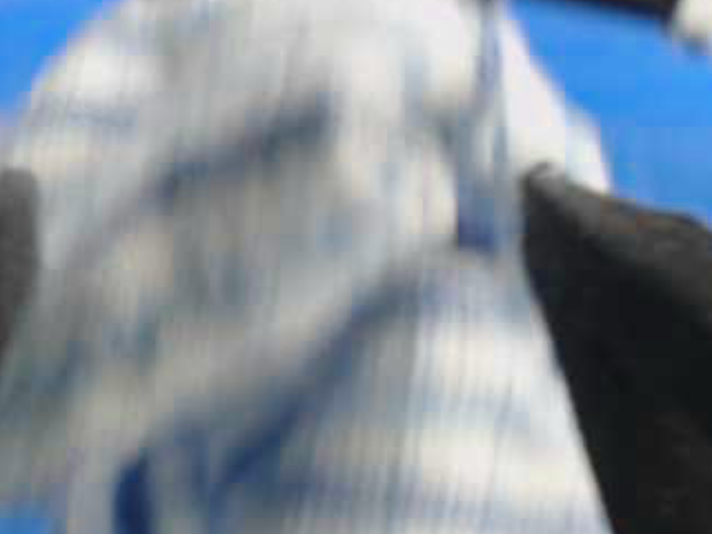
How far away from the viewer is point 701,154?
53.6 centimetres

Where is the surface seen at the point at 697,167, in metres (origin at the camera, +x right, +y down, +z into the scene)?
(0.126, -0.037, 0.532)

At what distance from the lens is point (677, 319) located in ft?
0.393

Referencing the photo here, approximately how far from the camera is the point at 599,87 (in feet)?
1.820

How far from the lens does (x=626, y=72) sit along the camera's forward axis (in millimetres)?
561

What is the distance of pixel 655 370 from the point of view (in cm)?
12.6

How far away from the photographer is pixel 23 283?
0.161 m

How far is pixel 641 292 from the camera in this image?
127 mm

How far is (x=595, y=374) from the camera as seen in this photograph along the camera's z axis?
0.146 metres

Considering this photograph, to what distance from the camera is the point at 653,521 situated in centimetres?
13.3

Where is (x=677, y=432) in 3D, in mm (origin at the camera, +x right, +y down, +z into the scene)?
(31, 16, 140)
